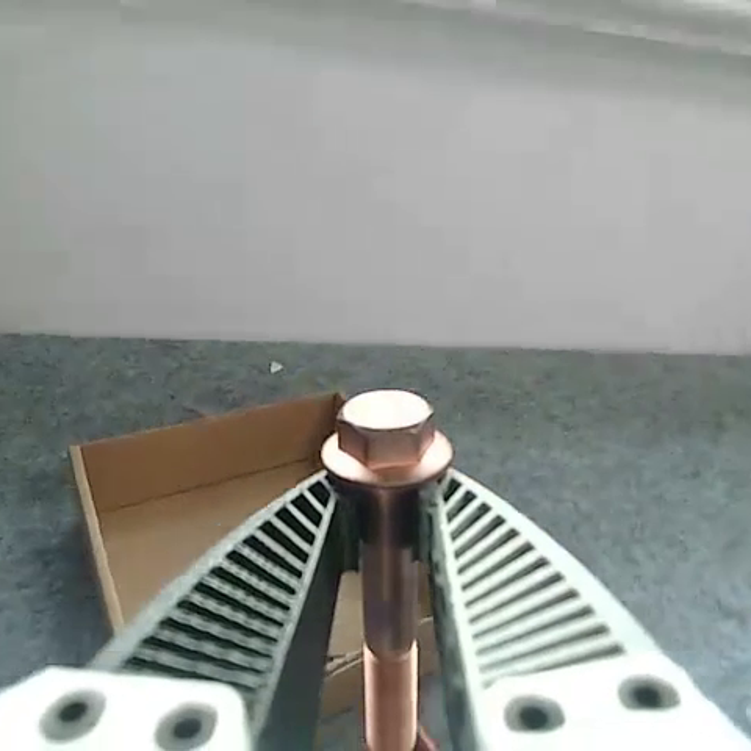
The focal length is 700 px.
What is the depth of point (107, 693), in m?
0.075
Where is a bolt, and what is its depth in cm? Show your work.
Position in the image: (384, 446)
Edges: (336, 435), (433, 425)
Size in pixels = √((433 - 336)² + (435 - 425)²) = 98 px
Actual size ≈ 1.7 cm
Depth = focal length · actual size / size in pixels = 700 · 1.7 / 98 = 12.1 cm
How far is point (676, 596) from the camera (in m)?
0.403
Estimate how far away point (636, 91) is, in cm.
47.8
